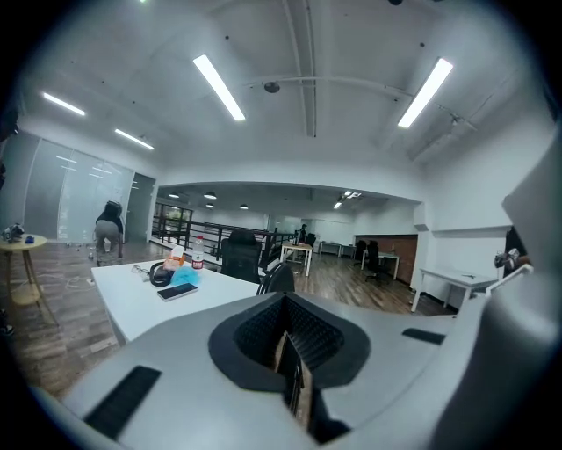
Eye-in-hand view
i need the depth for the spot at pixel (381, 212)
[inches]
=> Around 179.8 in.
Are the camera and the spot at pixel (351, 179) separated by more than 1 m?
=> yep
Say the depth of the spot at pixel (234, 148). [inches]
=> Depth: 129.5 in.
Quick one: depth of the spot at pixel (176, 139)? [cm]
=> Looks like 333.3 cm.
